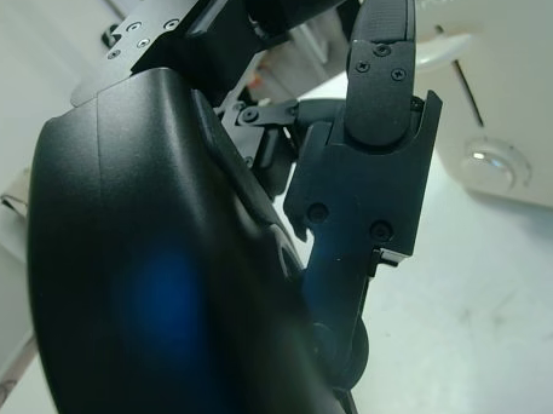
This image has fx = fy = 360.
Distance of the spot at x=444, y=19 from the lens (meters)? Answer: 0.151 m.
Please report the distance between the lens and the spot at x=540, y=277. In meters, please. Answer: 0.186 m.
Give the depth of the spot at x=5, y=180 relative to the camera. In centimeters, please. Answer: 147.6 cm.
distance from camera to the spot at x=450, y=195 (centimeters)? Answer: 26.0 cm.
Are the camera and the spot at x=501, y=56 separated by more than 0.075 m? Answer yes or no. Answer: Yes.
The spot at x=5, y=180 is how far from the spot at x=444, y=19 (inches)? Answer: 68.6 in.
